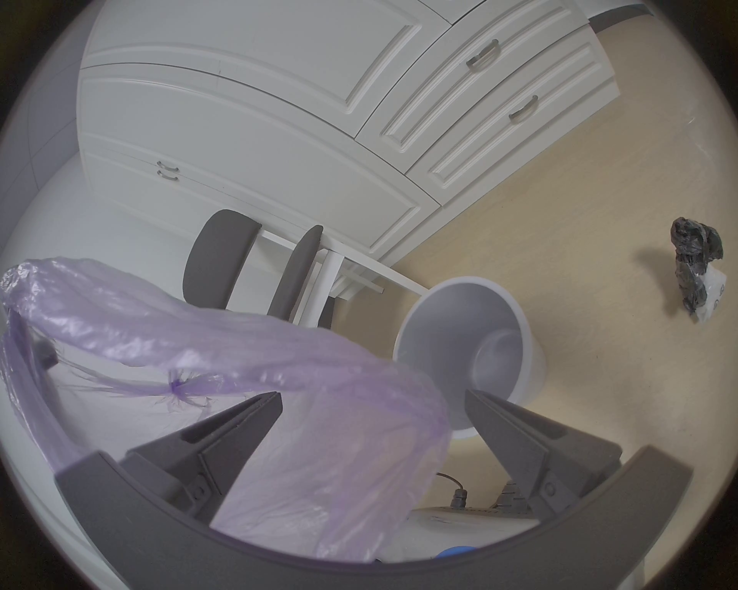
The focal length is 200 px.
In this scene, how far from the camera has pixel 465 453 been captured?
36.0 centimetres

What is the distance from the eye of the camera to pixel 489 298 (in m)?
0.27

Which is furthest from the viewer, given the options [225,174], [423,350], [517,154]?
[225,174]

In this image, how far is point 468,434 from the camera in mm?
190

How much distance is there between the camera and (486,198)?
578mm

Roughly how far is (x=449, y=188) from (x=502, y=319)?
17.99 inches

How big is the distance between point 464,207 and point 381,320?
1.840ft

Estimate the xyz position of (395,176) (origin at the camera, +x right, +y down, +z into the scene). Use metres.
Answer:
(0.082, -0.370, 0.561)

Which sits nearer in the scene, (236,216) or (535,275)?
(535,275)

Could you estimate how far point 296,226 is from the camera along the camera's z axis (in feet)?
2.44

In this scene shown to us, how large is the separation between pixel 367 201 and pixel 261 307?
0.89 metres

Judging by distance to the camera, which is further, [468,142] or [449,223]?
[449,223]

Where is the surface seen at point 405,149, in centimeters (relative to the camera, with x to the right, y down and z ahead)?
(10.3, -41.4, 48.2)

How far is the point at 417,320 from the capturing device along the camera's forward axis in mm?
354

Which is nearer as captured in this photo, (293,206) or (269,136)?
(269,136)

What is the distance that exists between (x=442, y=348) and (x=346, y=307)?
0.87m

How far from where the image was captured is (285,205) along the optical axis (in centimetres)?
65.9

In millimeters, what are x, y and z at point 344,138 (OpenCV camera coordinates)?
(-68, -437, 466)

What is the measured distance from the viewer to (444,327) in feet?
1.23

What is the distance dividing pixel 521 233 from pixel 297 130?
67.4 cm

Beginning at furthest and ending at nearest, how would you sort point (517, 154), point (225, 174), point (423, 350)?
point (225, 174) → point (517, 154) → point (423, 350)

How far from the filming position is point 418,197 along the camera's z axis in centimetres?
61.9

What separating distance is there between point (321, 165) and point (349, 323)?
0.79 metres
